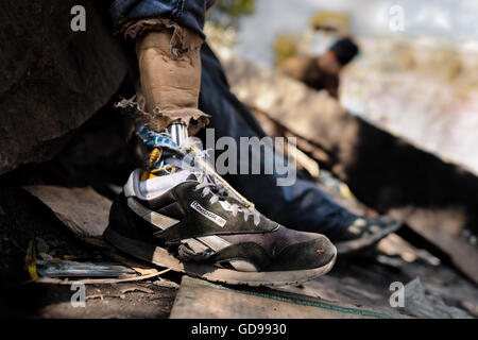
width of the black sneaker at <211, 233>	4.5 in
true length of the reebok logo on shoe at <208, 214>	1.9 in
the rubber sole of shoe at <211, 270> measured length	11.1 in
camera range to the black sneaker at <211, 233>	22.0 in
